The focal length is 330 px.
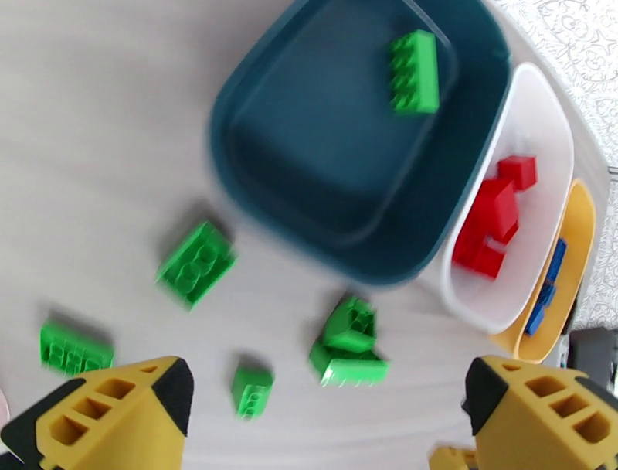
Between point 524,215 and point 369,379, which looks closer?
point 369,379

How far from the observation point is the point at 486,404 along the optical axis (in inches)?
3.02

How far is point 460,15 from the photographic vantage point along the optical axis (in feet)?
0.68

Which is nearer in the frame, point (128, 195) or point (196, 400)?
point (128, 195)

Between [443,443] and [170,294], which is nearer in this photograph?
[170,294]

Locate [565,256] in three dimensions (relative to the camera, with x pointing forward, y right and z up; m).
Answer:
(0.387, 0.385, -0.041)

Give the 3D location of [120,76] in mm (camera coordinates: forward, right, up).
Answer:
(162, -129, 100)

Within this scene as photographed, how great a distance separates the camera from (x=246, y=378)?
0.744 feet

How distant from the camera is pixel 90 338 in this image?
0.18 meters

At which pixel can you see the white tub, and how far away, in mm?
(533,108), 270 mm

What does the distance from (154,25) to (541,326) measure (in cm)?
57.7

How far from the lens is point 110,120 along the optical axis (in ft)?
0.55

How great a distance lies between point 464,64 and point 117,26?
29.1 centimetres

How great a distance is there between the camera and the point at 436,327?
321 millimetres

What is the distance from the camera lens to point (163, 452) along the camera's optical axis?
0.220ft

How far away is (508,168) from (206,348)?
0.33 m

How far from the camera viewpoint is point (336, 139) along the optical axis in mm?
230

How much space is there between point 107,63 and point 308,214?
182 millimetres
